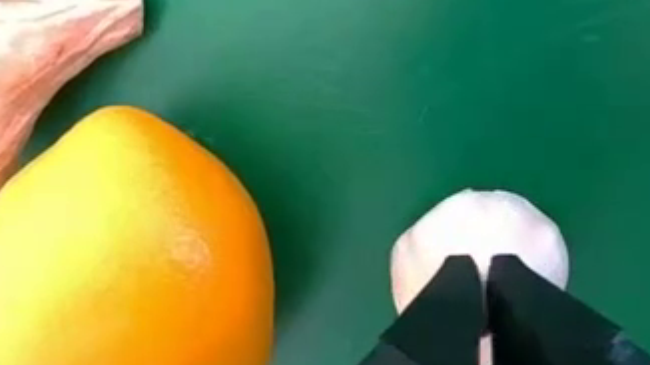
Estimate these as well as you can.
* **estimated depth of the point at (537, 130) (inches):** 5.1
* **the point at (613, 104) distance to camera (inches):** 4.9
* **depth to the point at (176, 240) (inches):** 4.2
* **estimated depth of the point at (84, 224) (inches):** 4.2
